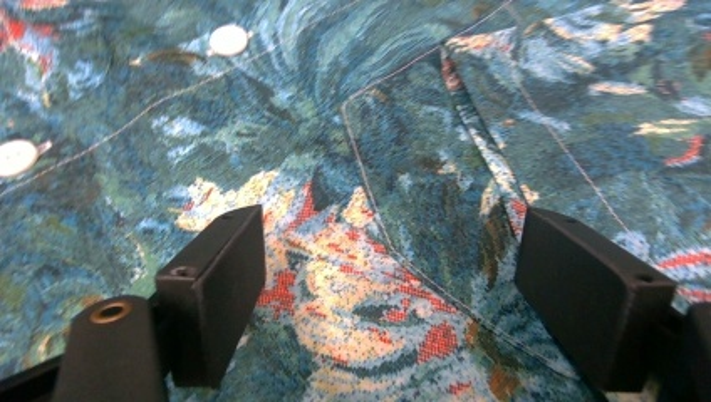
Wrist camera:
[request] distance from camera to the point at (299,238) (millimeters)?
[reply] Around 119 millimeters
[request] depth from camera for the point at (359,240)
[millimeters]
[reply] Around 119 millimeters
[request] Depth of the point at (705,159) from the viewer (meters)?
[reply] Around 0.124 meters
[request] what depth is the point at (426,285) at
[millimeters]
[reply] Around 114 millimeters
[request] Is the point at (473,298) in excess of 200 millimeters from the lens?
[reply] No
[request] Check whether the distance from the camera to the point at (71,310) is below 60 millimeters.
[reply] No
